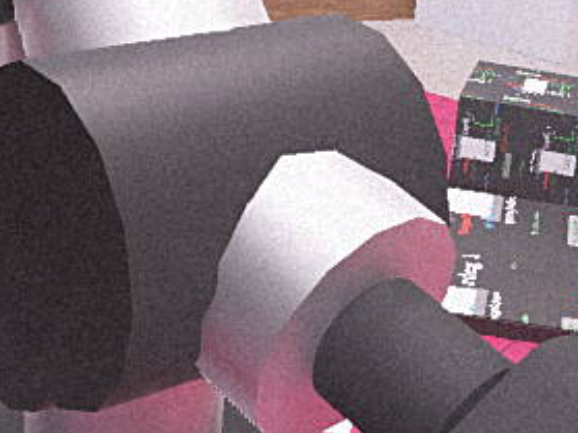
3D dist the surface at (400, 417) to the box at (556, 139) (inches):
21.2
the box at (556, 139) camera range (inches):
35.7
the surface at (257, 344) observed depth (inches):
15.8
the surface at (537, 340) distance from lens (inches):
30.3
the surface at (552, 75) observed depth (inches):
37.7
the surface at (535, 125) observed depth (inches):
35.7
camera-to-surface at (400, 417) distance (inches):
15.6
